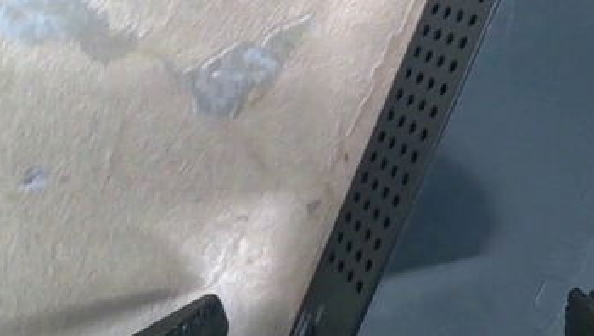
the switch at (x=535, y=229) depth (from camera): 16 cm
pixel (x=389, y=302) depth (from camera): 15 cm
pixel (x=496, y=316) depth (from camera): 16 cm
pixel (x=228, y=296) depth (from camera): 17 cm
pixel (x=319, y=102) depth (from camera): 16 cm
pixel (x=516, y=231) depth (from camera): 16 cm
